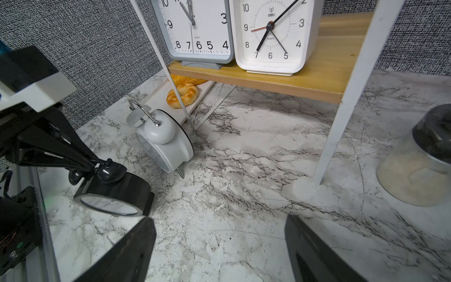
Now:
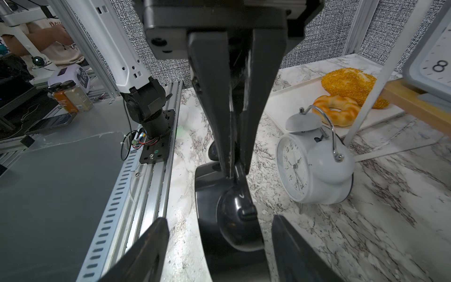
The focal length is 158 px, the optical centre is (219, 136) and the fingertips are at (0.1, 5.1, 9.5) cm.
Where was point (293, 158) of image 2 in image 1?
[149, 144]
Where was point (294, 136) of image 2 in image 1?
[136, 128]
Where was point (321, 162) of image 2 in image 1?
[152, 133]
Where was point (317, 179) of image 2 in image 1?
[160, 145]
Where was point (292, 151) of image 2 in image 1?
[145, 140]
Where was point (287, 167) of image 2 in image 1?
[153, 154]
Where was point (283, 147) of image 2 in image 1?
[142, 141]
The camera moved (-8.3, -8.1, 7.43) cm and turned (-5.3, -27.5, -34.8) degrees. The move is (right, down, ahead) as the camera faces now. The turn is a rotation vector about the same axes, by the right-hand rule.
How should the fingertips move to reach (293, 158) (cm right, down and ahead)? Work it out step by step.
Same point in image 1: (149, 144)
Lens distortion: small
With the camera's turn undone = (149, 144) rotated by (5.3, 27.5, 34.8) degrees = (236, 113)
Disparity in x = 236 - 293 = -57 px
Pixels from centre = 236 - 219 = 17 px
Depth = (focal length * move right - pixels from centre * move ahead) / disparity = (158 * (-8.3) - 17 * 7.43) / (-57) = (-1311.4 - 126.31) / (-57) = -1437.71 / (-57) = 25.2 cm
Right of the camera ≈ 11.8 cm
Down from the camera ≈ 3.2 cm
From the fingertips = (right, down, depth) - fingertips = (11.8, 3.2, 25.2) - (0.1, 5.1, 9.5) = (11.7, -1.9, 15.7) cm
Between the fingers? no
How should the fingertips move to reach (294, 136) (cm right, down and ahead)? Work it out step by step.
Same point in image 1: (136, 128)
Lens distortion: small
With the camera's turn undone = (136, 128) rotated by (5.3, 27.5, 34.8) degrees = (235, 95)
Disparity in x = 235 - 294 = -59 px
Pixels from centre = 235 - 219 = 16 px
Depth = (focal length * move right - pixels from centre * move ahead) / disparity = (158 * (-8.3) - 16 * 7.43) / (-59) = (-1311.4 - 118.88) / (-59) = -1430.28 / (-59) = 24.2 cm
Right of the camera = (x - centre x) * depth / focal length = (294 - 219) * 24.2 / 158 = 11.5 cm
Down from the camera = (y - centre y) * depth / focal length = (136 - 136) * 24.2 / 158 = 0.0 cm
From the fingertips = (right, down, depth) - fingertips = (11.5, 0.0, 24.2) - (0.1, 5.1, 9.5) = (11.4, -5.1, 14.7) cm
Between the fingers? no
